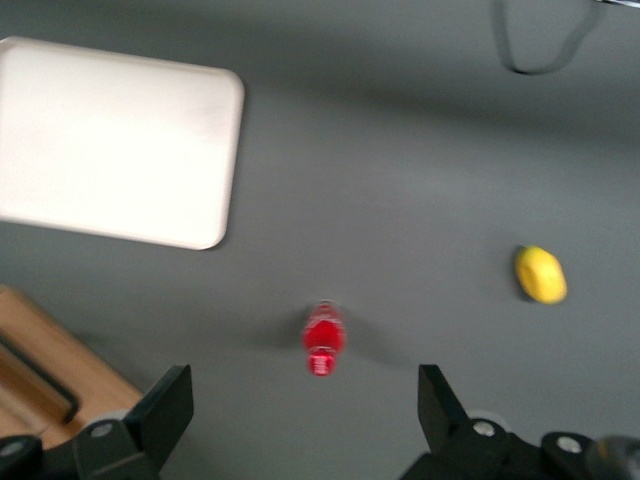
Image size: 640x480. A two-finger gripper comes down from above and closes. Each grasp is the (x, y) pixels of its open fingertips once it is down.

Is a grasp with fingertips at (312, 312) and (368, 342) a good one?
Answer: No

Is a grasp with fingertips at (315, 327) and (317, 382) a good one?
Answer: Yes

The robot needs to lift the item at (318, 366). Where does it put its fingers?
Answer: [[299, 353], [344, 348]]

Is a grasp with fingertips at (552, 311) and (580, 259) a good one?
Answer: No

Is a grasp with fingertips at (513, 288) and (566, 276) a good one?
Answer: Yes

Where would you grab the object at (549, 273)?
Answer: [[529, 303], [553, 249]]

